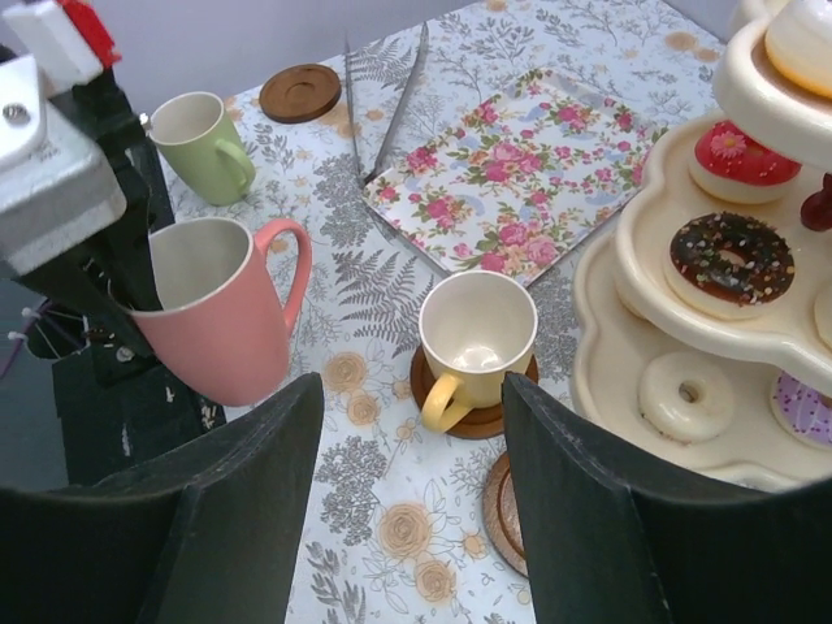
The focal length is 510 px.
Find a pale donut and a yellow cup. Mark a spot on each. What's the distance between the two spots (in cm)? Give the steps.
Pale donut: pixel (680, 419), depth ≈ 37.8 cm
Yellow cup: pixel (477, 317), depth ≈ 39.7 cm
Difference across the image ≈ 16.7 cm
Depth difference = 39.7 - 37.8 = 1.9 cm
Total distance = sqrt(difference across the image^2 + depth difference^2) = sqrt(16.7^2 + 1.9^2) = 16.8 cm
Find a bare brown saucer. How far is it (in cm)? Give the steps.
Pixel: (498, 497)
Edge pixels: (492, 466), (509, 564)
Size in pixels = sqrt((509 - 492)^2 + (564 - 466)^2) = 99 px
Physical size ≈ 6.9 cm
Depth = focal length * physical size / size in pixels = 510 * 6.9 / 99 = 35.5 cm
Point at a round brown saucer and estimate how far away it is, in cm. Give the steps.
Pixel: (304, 91)
Edge pixels: (262, 106), (339, 80)
Size in pixels = sqrt((339 - 262)^2 + (106 - 80)^2) = 81 px
Physical size ≈ 10.8 cm
Depth = focal length * physical size / size in pixels = 510 * 10.8 / 81 = 68.0 cm
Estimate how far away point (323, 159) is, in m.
0.61
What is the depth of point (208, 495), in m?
0.07
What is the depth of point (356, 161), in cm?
60.2
